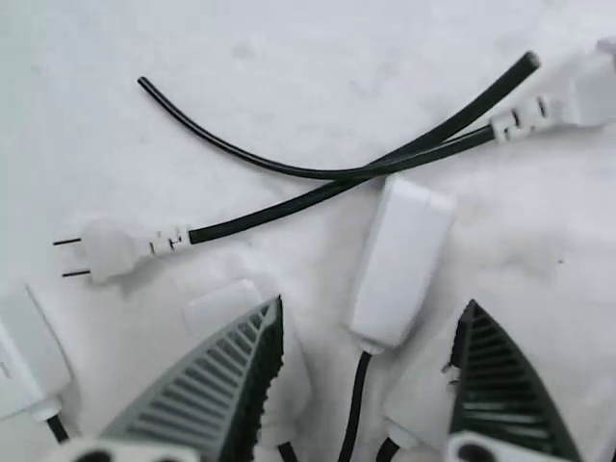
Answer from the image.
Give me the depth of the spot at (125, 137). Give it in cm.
16.2 cm
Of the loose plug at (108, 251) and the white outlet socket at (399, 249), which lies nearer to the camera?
the white outlet socket
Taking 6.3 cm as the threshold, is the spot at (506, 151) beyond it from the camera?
yes
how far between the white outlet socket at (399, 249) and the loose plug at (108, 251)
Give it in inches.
4.1 in
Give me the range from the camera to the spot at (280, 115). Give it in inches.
5.9 in
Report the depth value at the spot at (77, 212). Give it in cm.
17.0 cm
